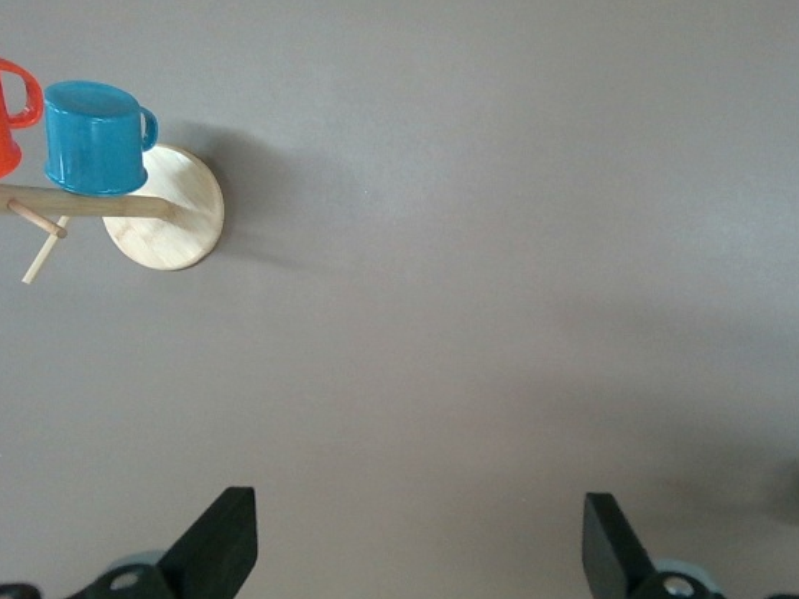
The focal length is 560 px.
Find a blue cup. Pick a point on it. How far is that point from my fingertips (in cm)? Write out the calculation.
Where the fingertips would meet: at (420, 524), depth ≈ 16.4 cm
Blue cup: at (95, 138), depth ≈ 43.4 cm
Forward = object depth - fingertip depth = 43.4 - 16.4 = 27.0 cm
Right of the fingertips ≈ -27.3 cm
Down from the fingertips ≈ -20.0 cm
Distance = √(forward² + right² + down²) = √(27.0² + (-27.3)² + (-20.0)²) = 43.3 cm
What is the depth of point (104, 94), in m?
0.451
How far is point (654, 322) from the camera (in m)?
0.586
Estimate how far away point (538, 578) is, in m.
0.639
